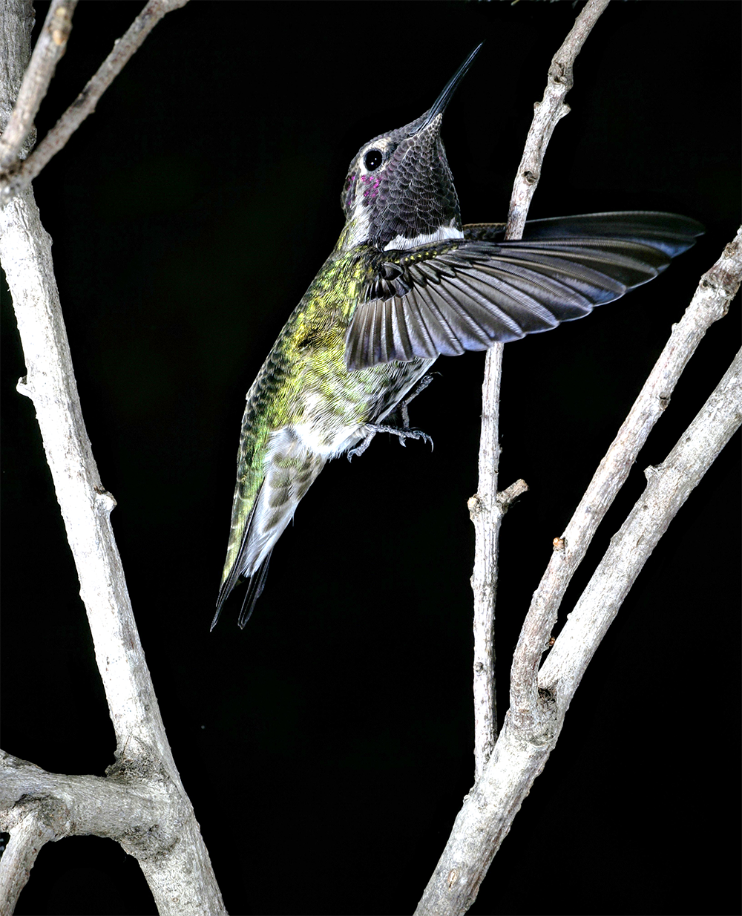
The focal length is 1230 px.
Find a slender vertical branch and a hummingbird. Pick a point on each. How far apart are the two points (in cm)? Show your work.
Slender vertical branch: pixel (487, 563), depth ≈ 18.9 cm
Hummingbird: pixel (409, 320), depth ≈ 17.0 cm
Gap in the image plane ≈ 3.7 cm
Depth gap = 18.9 − 17.0 = 1.9 cm
Distance = √(gap in the image plane² + depth gap²) = √(3.7² + 1.9²) = 4.2 cm
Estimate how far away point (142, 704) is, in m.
0.19
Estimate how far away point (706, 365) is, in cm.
20.9
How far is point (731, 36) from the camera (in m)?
0.20
